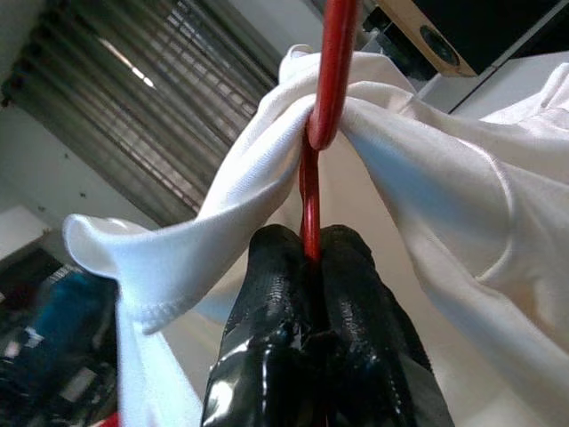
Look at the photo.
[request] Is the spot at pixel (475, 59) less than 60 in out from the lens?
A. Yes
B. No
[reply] A
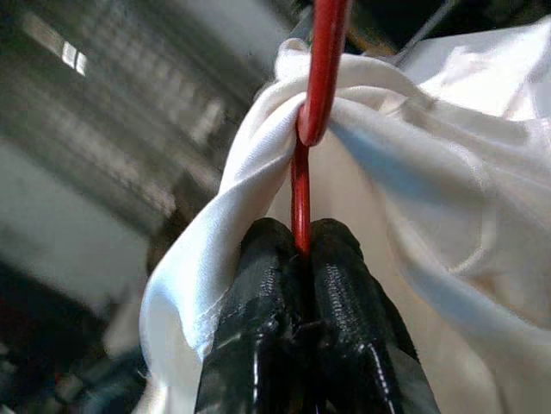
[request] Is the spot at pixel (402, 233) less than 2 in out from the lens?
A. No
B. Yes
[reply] A
